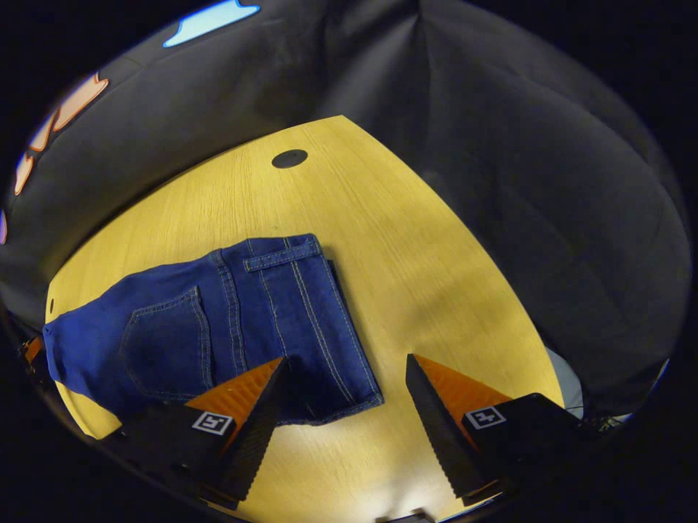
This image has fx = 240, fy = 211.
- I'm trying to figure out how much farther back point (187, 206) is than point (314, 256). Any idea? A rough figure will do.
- That's about 4 inches.
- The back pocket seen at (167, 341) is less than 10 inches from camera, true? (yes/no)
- Yes
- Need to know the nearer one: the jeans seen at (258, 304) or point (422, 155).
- The jeans seen at (258, 304), I think.
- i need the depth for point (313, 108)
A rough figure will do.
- About 13 inches.
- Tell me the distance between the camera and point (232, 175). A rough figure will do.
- Roughly 12 inches.
